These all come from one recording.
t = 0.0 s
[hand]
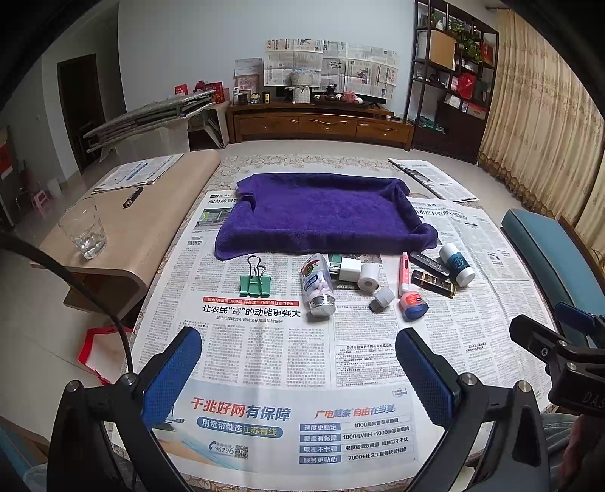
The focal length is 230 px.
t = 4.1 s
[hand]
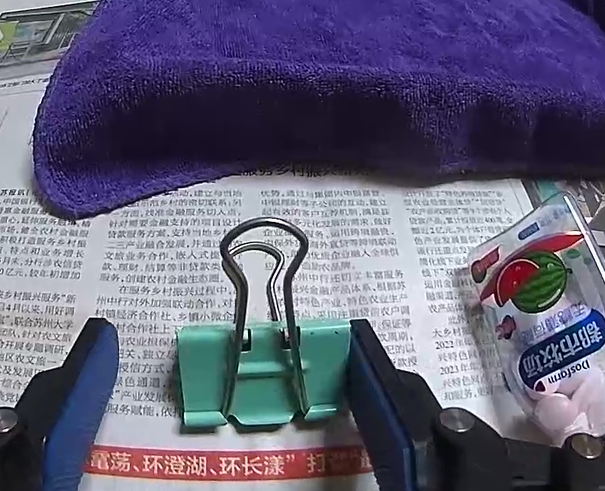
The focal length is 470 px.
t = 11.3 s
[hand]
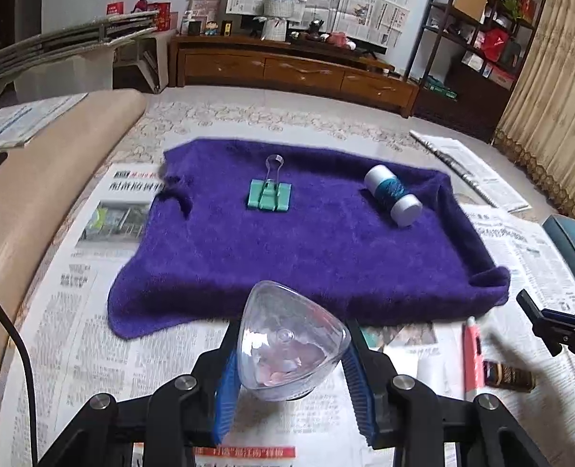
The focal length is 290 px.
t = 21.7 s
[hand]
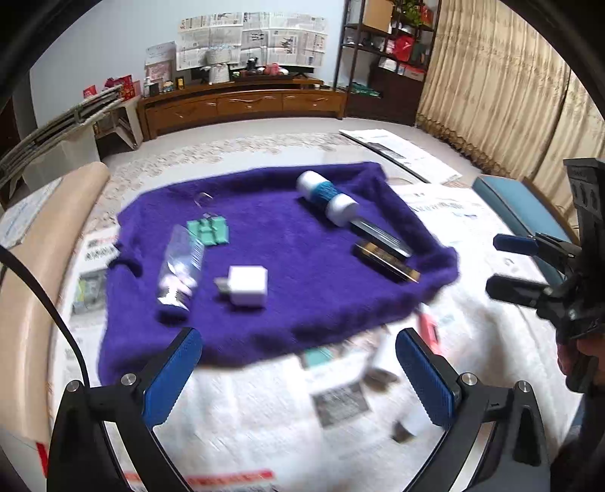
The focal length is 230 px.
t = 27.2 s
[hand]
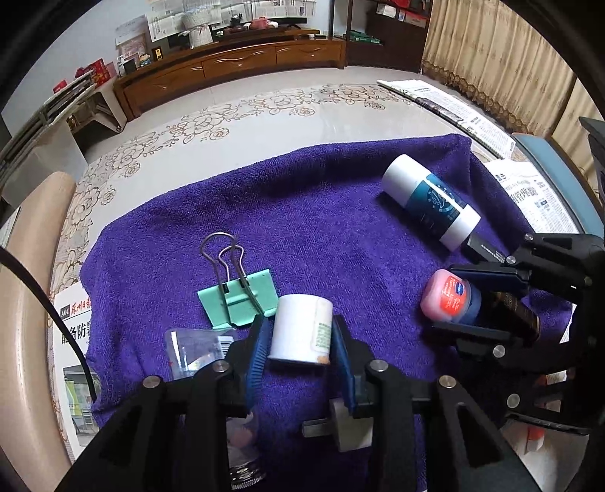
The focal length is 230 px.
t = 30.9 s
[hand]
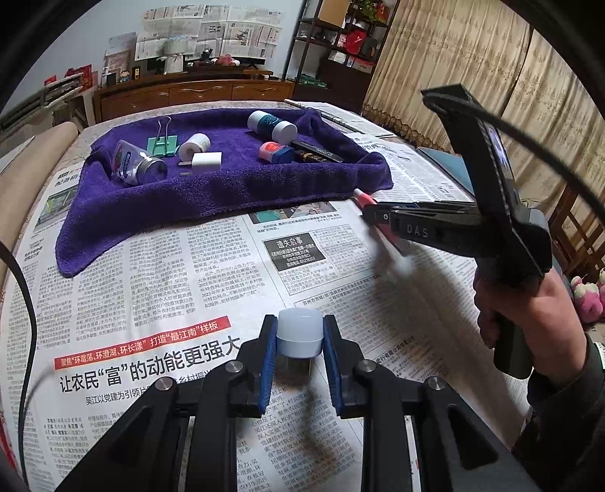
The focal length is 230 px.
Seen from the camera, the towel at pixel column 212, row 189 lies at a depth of 16.8cm.
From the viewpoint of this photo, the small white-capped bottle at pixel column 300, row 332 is 10.5cm away.
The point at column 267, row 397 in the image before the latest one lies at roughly 10.9cm from the camera.
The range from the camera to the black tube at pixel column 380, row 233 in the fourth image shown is 25.4cm.
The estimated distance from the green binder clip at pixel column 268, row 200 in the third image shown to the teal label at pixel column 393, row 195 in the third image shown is 13.9cm.
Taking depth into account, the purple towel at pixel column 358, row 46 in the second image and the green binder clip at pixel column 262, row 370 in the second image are 15.7cm apart.
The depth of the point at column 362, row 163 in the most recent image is 27.0cm.
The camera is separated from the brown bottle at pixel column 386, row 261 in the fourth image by 22.6cm.
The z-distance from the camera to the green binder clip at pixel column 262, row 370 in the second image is 11.1cm.
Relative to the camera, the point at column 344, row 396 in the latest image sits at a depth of 6.5cm.
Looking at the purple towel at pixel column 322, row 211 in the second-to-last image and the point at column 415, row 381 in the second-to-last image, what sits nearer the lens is the point at column 415, row 381 in the second-to-last image.
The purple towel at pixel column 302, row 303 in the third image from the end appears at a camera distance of 20.4cm.
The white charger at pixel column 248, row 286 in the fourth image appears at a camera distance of 18.0cm.
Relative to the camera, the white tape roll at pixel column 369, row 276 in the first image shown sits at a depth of 30.5cm.
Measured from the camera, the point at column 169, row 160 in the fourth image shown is 37.5cm away.
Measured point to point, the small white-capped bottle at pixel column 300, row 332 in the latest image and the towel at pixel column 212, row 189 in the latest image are 13.0cm apart.
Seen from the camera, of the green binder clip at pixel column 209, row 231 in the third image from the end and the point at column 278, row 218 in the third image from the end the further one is the point at column 278, row 218 in the third image from the end.
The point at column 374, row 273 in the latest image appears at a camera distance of 18.7cm.
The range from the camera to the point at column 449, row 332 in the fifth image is 10.5cm.
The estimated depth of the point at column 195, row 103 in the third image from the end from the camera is 141.1cm.
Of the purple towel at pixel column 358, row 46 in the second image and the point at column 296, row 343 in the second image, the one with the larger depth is the purple towel at pixel column 358, row 46 in the second image.
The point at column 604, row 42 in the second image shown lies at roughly 26.5cm from the camera.
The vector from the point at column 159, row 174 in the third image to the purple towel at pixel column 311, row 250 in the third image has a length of 20.8cm.
